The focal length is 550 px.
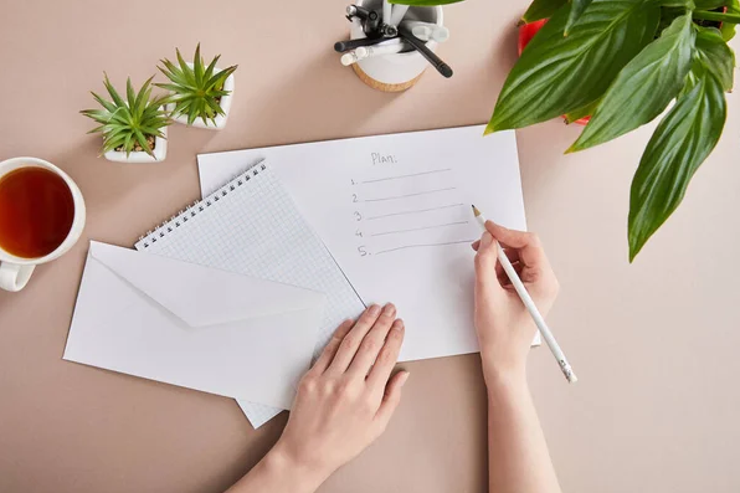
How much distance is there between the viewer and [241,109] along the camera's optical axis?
0.74 meters

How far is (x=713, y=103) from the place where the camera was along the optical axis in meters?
0.49

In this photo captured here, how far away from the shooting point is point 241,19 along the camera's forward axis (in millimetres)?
738

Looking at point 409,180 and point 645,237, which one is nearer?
point 645,237

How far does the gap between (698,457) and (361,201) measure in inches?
24.0

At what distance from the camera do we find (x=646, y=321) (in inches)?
31.3

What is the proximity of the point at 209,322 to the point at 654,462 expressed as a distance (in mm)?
660

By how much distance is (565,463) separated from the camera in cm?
79

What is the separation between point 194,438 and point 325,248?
0.31 m

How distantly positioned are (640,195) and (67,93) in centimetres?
70

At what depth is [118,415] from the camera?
0.74m

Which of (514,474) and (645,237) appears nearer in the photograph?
(645,237)

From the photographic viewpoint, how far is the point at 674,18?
1.66 feet

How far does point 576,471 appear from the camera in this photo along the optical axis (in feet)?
2.58

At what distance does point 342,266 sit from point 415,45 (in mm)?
302

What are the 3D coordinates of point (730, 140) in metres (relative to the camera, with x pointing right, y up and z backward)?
(0.52, 0.15, -0.79)

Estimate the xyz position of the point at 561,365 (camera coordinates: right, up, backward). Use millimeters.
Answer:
(253, -157, -728)

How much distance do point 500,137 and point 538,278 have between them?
0.20 metres

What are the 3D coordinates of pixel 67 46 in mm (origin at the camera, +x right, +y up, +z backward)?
(-397, 263, -725)

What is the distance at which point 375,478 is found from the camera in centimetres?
76

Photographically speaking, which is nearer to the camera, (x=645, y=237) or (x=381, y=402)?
(x=645, y=237)
